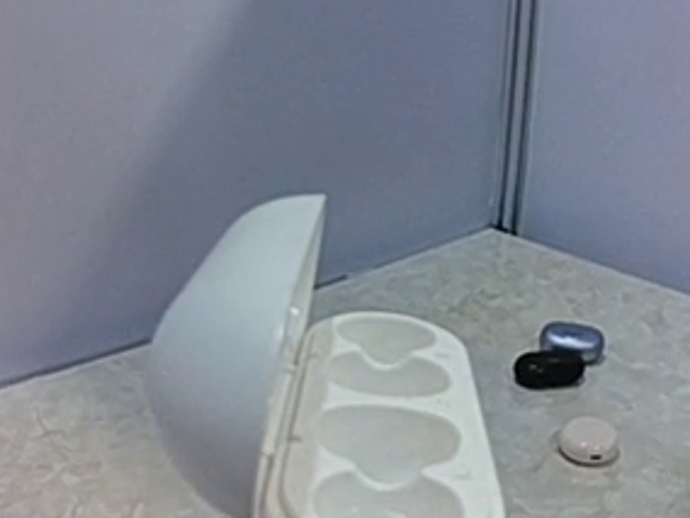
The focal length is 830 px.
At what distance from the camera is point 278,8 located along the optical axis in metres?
0.80

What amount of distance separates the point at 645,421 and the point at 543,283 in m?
0.29

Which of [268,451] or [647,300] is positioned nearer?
[268,451]

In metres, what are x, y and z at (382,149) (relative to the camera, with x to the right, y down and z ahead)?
(0.044, -0.128, 0.963)

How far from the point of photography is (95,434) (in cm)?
64.1

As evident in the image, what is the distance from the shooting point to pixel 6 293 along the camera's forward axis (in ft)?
2.27

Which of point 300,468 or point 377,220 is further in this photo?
point 377,220

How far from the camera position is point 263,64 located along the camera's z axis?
0.81m

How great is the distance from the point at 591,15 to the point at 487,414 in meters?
0.57

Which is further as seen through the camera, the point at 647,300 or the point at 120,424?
the point at 647,300

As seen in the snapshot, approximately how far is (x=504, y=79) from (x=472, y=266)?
0.901 feet

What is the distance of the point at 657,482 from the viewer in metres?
0.60

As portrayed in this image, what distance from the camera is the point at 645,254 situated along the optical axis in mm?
1030

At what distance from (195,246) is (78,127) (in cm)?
18.3

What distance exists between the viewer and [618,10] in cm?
96.8

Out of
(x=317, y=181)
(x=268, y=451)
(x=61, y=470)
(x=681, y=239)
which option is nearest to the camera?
(x=268, y=451)

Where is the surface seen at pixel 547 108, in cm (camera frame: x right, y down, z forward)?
(27.6, -20.2, 108.9)

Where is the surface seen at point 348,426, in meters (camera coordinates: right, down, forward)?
(0.000, 0.018, 0.087)

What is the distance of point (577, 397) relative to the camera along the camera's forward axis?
2.356ft

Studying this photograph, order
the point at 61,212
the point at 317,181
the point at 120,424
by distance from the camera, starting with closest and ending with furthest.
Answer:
the point at 120,424
the point at 61,212
the point at 317,181

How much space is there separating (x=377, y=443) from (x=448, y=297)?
0.83 m

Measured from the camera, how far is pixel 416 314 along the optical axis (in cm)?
87.0

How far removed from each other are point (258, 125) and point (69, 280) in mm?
248
